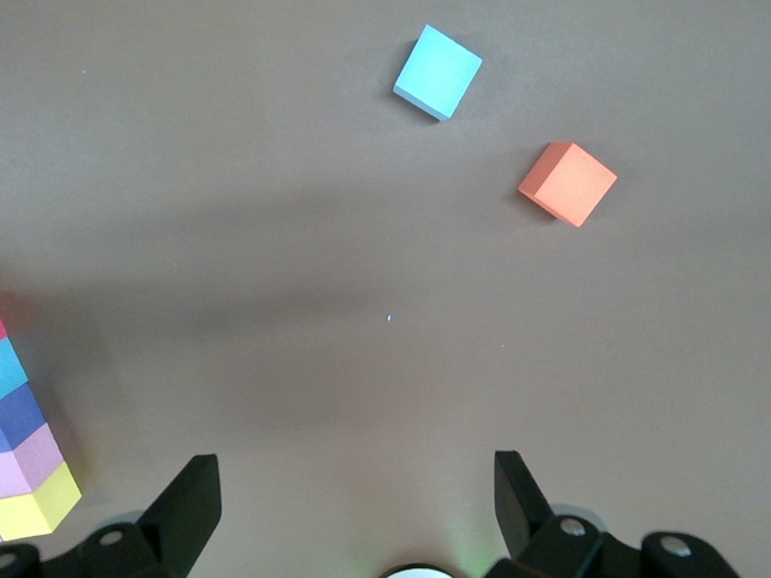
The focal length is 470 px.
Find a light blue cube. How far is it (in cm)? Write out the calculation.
Pixel: (440, 69)
Opposite edges: (409, 58), (465, 90)
Apparent size = √((465 − 409)² + (90 − 58)²) = 64 px
Actual size ≈ 5.9 cm
Depth = focal length × actual size / apparent size = 470 × 5.9 / 64 = 43.3 cm
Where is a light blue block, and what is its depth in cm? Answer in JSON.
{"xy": [12, 372], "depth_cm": 55.1}
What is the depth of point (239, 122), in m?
0.49
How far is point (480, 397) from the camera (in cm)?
59.9
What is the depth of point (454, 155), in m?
0.51
